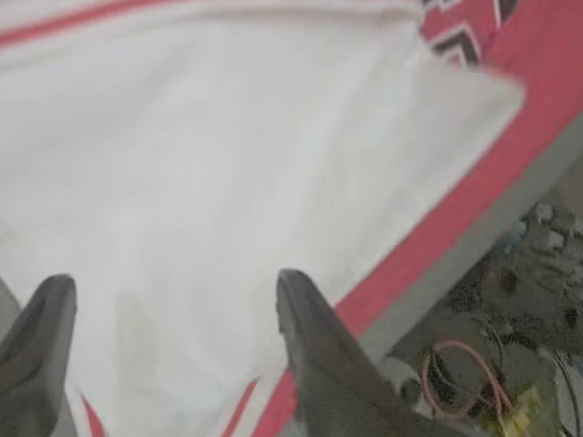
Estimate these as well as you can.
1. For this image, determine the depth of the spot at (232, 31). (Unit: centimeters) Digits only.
15.3
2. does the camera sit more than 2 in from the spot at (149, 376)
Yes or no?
Yes.
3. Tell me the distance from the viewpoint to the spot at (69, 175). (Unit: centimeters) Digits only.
13.4
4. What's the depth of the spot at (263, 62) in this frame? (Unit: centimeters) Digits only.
16.0
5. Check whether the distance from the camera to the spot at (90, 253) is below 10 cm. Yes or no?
No.
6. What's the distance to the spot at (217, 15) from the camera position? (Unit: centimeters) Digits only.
15.0
